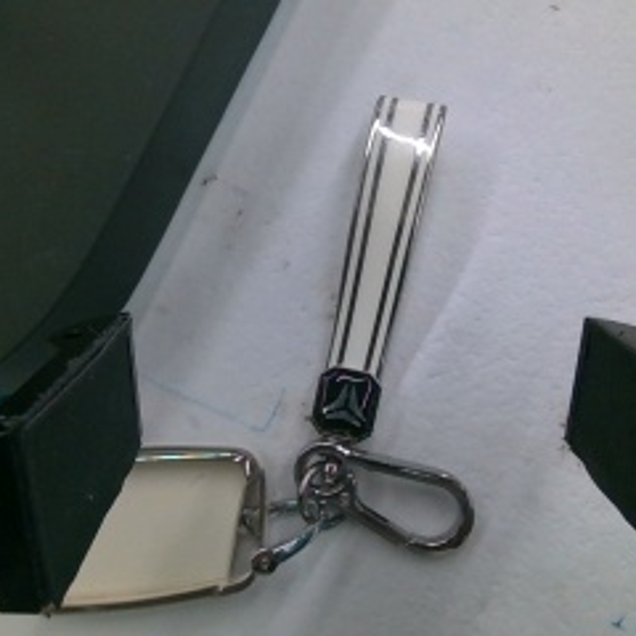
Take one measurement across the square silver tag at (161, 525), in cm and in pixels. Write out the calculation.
Real size ≈ 3.8 cm
Edge pixels: (161, 449), (161, 600)
Apparent size = 600 - 449 = 151 px
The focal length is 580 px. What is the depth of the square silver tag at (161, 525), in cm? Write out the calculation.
Depth = focal length * real size / apparent size = 580 * 3.8 / 151 = 14.6 cm
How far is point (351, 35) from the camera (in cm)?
17.2
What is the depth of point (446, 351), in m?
0.151
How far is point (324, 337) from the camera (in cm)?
15.7
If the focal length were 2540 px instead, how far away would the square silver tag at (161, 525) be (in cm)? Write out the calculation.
Depth = focal length * real size / apparent size = 2540 * 3.8 / 151 = 63.9 cm
